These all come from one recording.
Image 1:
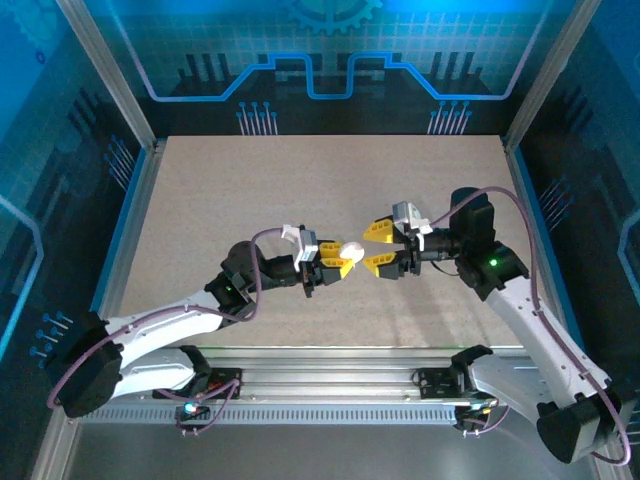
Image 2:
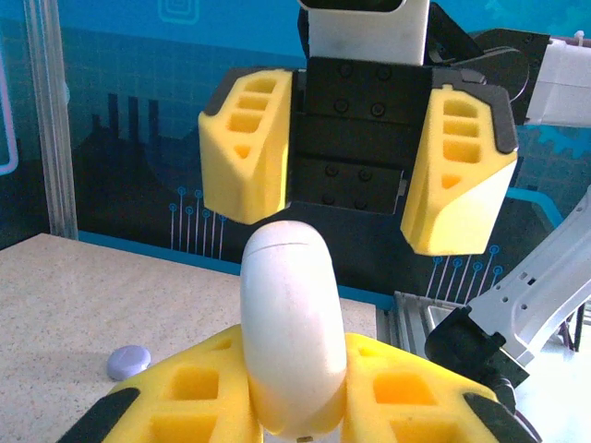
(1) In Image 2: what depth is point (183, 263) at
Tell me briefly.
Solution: Approximately 30.3 inches.
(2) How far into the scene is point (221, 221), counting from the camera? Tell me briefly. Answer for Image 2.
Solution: Roughly 29.1 inches.
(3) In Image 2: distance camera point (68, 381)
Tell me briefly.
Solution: Roughly 16.5 inches from the viewpoint.
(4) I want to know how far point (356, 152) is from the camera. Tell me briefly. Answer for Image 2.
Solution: The depth is 6.5 inches.
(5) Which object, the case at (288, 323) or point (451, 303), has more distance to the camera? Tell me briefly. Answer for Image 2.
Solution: point (451, 303)
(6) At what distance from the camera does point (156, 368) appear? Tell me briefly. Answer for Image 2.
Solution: The depth is 2.7 inches.
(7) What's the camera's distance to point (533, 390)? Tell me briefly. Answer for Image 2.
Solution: Point (533, 390) sits about 20.1 inches away.
